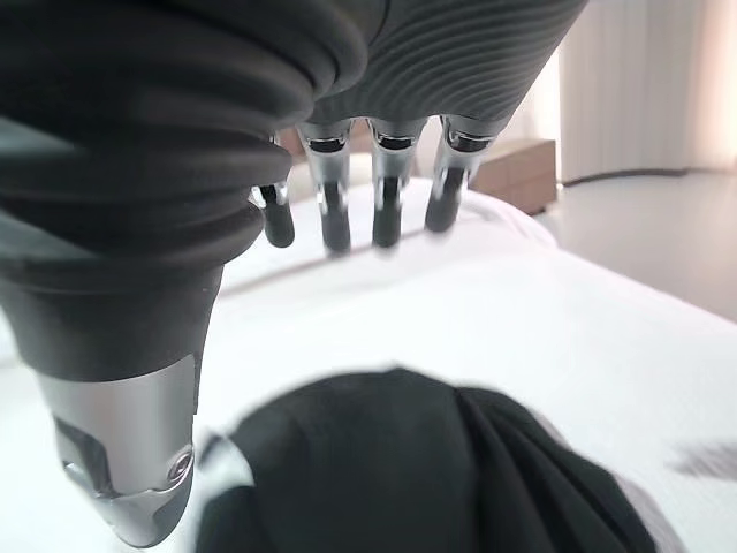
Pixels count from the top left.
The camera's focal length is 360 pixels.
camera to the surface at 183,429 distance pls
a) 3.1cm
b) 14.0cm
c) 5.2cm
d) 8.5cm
d
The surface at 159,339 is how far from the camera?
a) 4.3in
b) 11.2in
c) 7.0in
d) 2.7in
d
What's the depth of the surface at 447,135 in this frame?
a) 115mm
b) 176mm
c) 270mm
a
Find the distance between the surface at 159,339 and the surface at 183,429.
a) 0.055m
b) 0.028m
b
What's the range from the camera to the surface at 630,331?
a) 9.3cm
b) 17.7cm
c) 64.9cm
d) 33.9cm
d
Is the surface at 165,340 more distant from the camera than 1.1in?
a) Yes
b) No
a
